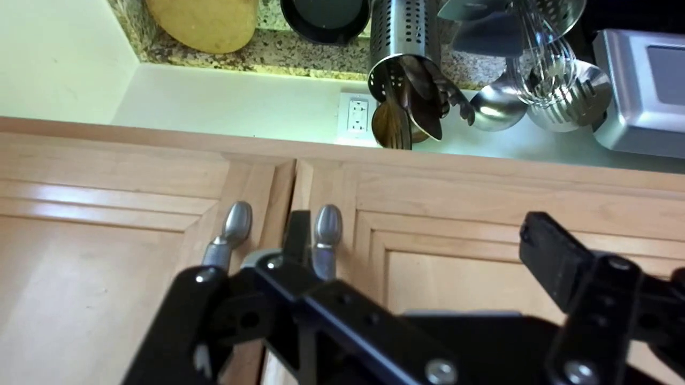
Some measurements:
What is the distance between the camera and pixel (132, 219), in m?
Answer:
around 0.225 meters
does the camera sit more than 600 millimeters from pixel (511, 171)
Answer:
no
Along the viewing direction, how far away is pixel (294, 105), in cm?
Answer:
around 70.8 centimeters
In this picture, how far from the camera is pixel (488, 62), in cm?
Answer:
around 75.3 centimeters
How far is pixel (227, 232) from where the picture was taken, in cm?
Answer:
around 21.3 centimeters
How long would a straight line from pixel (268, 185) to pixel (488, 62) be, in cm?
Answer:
around 65.9 centimeters
